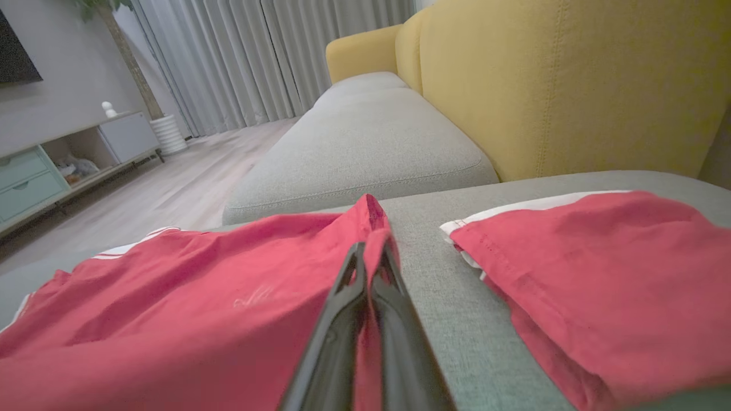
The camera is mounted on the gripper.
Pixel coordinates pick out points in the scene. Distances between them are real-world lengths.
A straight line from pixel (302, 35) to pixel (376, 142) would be 3.1 metres long.
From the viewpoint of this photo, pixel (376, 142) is 0.6 metres away.
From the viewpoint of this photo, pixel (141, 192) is 2.0 metres away.
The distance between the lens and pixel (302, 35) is 3.0 metres.
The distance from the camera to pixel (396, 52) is 2.2 metres.
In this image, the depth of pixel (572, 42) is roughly 0.3 metres.
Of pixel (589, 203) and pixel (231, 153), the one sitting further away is pixel (231, 153).
